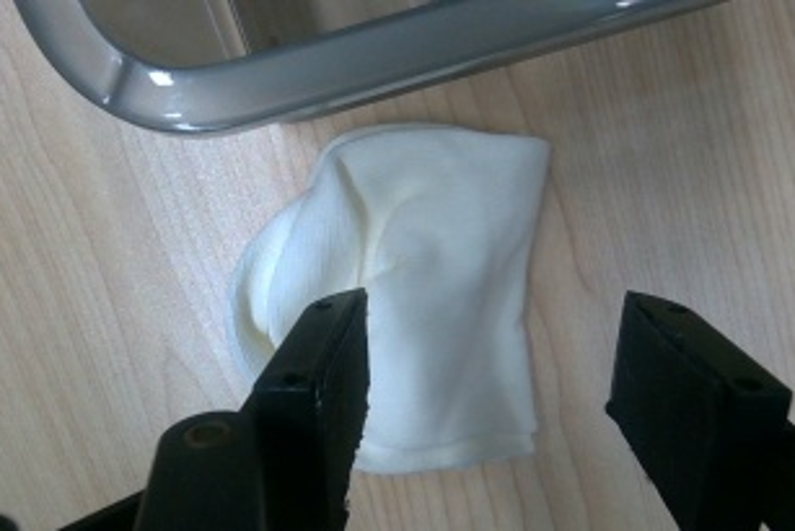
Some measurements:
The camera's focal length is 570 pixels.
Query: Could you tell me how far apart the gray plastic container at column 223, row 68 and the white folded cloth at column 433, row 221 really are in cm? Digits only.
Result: 8.0
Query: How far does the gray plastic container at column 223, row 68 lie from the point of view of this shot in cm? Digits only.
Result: 8.5
